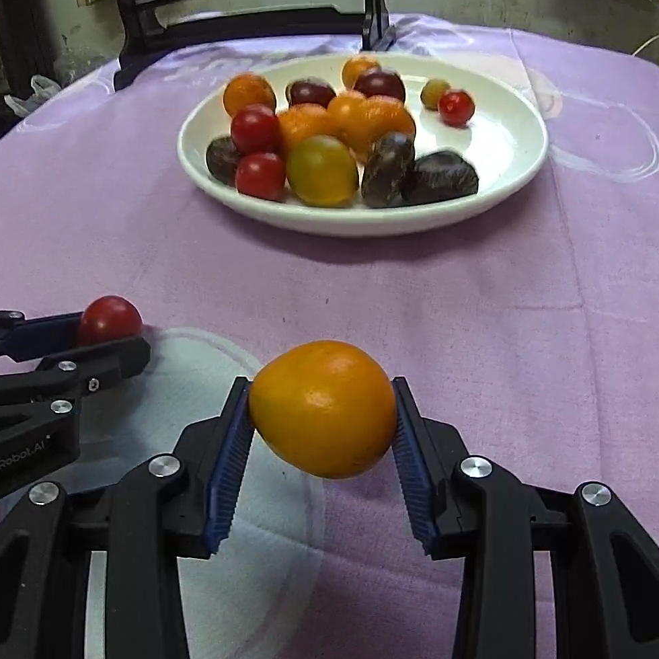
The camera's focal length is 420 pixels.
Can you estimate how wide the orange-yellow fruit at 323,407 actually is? 0.036 meters
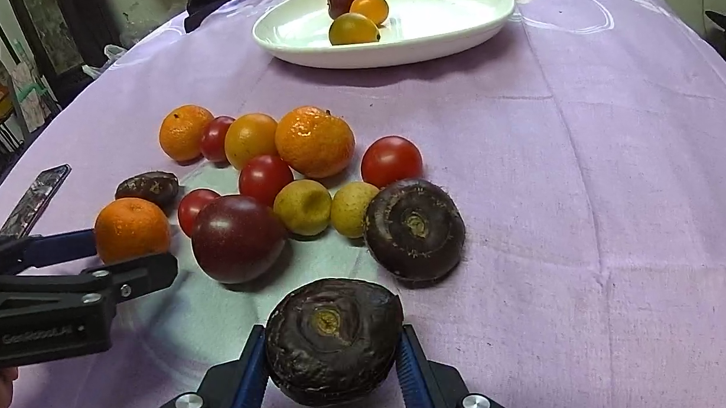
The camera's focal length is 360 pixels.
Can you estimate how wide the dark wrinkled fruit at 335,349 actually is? 0.042 meters
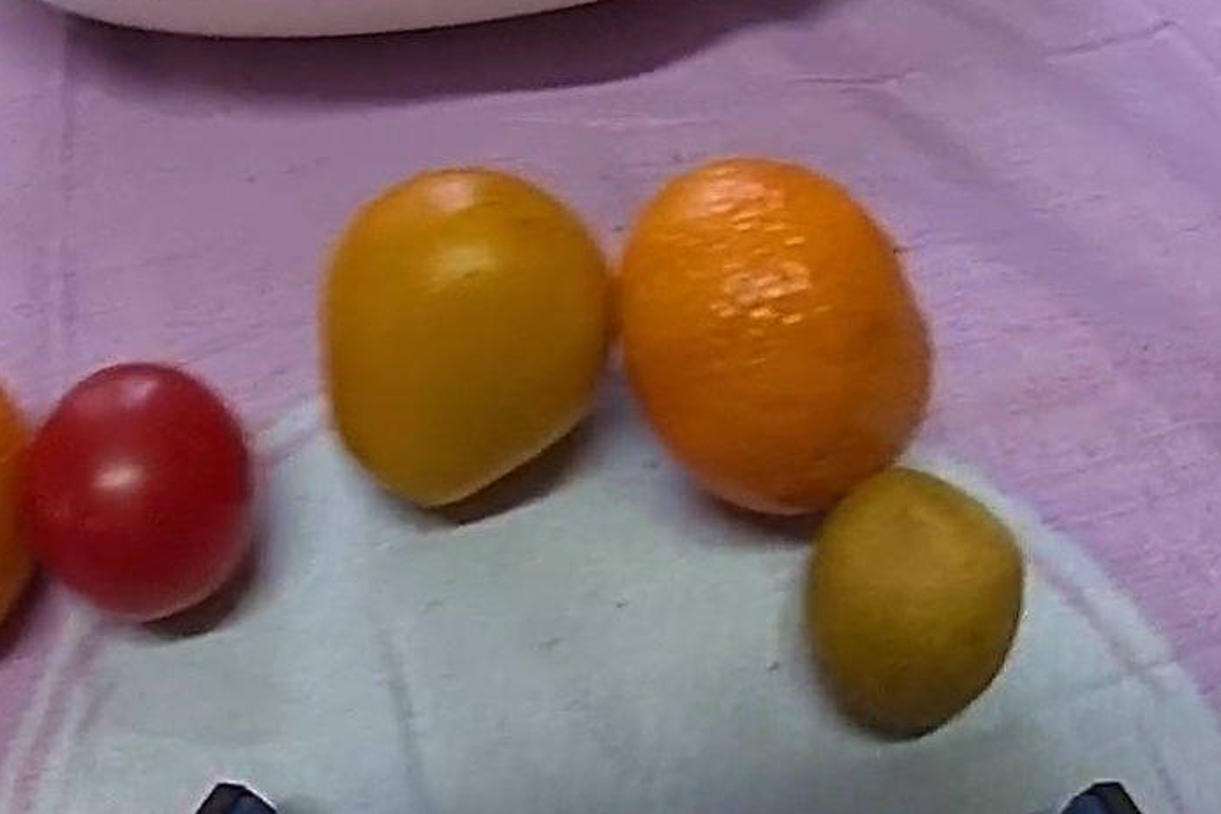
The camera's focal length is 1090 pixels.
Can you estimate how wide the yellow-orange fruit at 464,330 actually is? 0.038 meters
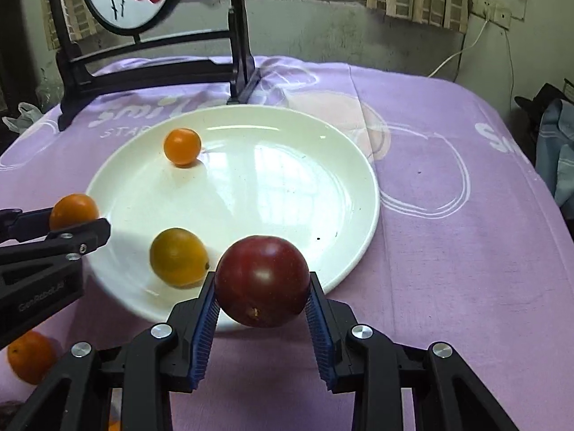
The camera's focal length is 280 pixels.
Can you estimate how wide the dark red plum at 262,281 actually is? 0.036 meters
